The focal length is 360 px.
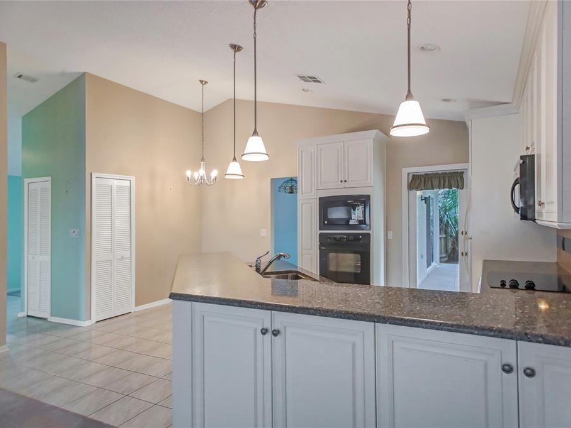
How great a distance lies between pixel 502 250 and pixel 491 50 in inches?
67.6

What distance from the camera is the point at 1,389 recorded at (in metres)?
2.95

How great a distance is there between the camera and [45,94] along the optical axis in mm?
5069

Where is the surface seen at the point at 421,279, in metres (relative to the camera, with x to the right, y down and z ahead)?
(1.76, 0.86, 4.70)

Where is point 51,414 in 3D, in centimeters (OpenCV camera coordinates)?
(-162, 139, 256)

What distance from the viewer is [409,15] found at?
1584mm

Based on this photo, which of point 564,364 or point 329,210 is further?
point 329,210

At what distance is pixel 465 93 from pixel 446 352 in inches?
103

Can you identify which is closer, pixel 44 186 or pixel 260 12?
pixel 260 12

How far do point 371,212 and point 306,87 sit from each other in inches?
64.8

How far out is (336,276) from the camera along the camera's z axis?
4.55 m

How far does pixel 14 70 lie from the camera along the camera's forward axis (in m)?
4.36

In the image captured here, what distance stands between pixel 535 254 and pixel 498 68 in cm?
160

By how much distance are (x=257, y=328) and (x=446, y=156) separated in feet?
12.3

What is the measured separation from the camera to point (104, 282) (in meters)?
4.89

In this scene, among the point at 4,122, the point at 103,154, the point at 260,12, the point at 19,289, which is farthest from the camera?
the point at 19,289

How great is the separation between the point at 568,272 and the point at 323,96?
3.18 m

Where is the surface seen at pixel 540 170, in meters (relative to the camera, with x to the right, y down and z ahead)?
(1.20, -0.20, 1.69)

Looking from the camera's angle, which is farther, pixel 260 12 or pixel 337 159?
pixel 337 159

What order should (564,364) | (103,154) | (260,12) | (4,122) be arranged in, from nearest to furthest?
1. (564,364)
2. (260,12)
3. (4,122)
4. (103,154)

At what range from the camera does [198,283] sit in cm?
191

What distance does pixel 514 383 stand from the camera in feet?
3.48

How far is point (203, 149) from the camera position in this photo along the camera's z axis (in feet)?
21.4
